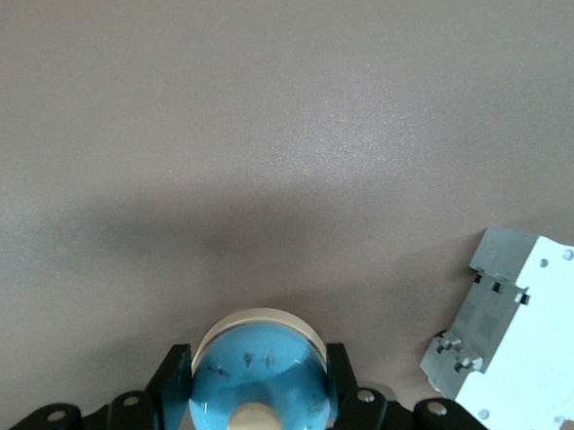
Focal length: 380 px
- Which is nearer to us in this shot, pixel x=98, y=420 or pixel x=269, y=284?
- It looks like pixel x=98, y=420 is nearer.
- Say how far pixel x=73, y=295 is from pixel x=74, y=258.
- Roughly 17 millimetres in a straight line.
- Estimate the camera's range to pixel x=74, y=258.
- Roughly 168 millimetres from the viewpoint.
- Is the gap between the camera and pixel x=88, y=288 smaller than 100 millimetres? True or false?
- False.
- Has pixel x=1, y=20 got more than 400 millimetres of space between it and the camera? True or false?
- False.
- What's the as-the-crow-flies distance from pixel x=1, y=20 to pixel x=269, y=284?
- Somewhere around 162 millimetres.
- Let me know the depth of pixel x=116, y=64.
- Around 163 millimetres.
